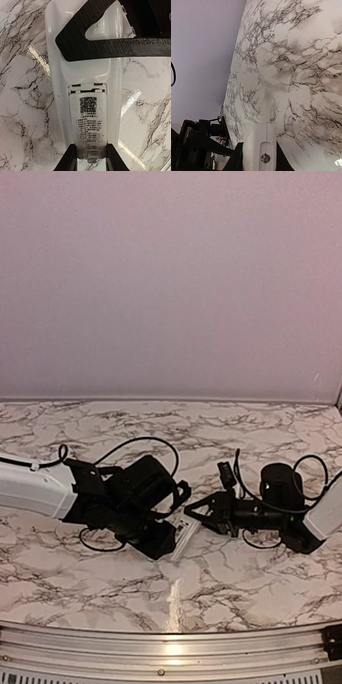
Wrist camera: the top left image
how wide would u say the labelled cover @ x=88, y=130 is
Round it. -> 2 cm.
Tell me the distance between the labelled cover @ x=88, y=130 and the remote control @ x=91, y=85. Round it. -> 3 cm.
